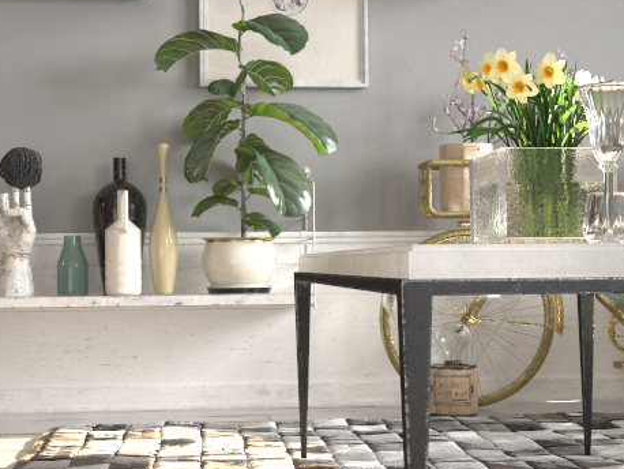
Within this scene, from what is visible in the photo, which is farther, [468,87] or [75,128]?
[75,128]

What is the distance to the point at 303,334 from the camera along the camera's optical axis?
2847mm

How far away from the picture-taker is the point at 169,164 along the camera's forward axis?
4.11m

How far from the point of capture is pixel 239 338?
13.5 ft

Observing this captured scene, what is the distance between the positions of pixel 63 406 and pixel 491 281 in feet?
9.31

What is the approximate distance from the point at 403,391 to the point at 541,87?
879mm

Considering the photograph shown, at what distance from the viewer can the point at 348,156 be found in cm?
418

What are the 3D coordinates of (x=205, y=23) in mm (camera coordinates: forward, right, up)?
(4113, -364, 716)

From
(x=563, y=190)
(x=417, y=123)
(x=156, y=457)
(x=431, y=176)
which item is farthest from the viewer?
(x=417, y=123)

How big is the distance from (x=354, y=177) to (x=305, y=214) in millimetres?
214

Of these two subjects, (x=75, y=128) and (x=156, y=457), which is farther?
(x=75, y=128)

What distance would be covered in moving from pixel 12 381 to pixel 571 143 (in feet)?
8.04

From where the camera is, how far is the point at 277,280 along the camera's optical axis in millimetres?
4136

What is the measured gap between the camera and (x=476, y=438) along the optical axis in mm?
3187

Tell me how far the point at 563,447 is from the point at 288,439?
28.3 inches

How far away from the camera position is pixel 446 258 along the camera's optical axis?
145 centimetres

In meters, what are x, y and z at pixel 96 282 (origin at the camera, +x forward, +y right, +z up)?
(4.07, -0.73, -0.16)

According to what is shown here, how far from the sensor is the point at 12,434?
3.49 metres

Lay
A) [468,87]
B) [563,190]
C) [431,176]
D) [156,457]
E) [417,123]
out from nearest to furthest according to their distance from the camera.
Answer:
1. [563,190]
2. [468,87]
3. [156,457]
4. [431,176]
5. [417,123]

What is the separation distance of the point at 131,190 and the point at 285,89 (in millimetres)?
626

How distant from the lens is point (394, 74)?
13.8 feet

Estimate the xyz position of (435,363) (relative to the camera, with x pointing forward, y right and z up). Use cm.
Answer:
(372, 38, -40)

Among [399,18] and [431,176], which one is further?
[399,18]
